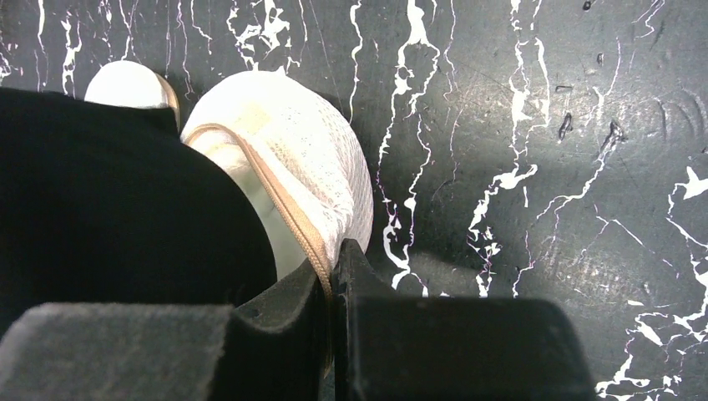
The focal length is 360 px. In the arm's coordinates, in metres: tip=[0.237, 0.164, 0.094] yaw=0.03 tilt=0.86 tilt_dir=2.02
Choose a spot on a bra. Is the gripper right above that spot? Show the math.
Bra: at (294, 134)
Going straight down, the gripper lands at: (395, 218)
Gap right in the picture ≈ -0.015 m
Gap up in the picture ≈ 0.045 m
Picture right, in the arm's axes = (cos(yaw), sin(yaw)) = (cos(0.03), sin(0.03)) = (1.000, 0.030)
Picture up, in the arm's axes = (-sin(yaw), cos(yaw)) = (-0.030, 1.000)
Move = gap right · picture right + gap up · picture up = -0.015 · (1.000, 0.030) + 0.045 · (-0.030, 1.000) = (-0.016, 0.045) m
Target = tip + move = (0.237, 0.164) + (-0.016, 0.045) = (0.221, 0.209) m
Length of the move = √((-0.016)² + 0.045²) = 0.048 m
Lined up (within 0.02 m)? 0.048 ≥ 0.02, so no
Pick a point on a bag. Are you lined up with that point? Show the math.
Bag: at (317, 142)
Going straight down, the gripper lands at: (395, 218)
Gap right in the picture ≈ -0.008 m
Gap up in the picture ≈ 0.042 m
Picture right, in the arm's axes = (cos(yaw), sin(yaw)) = (cos(0.03), sin(0.03)) = (1.000, 0.030)
Picture up, in the arm's axes = (-sin(yaw), cos(yaw)) = (-0.030, 1.000)
Move = gap right · picture right + gap up · picture up = -0.008 · (1.000, 0.030) + 0.042 · (-0.030, 1.000) = (-0.009, 0.042) m
Target = tip + move = (0.237, 0.164) + (-0.009, 0.042) = (0.228, 0.206) m
Length of the move = √((-0.009)² + 0.042²) = 0.043 m
Lined up (within 0.02 m)? 0.043 ≥ 0.02, so no
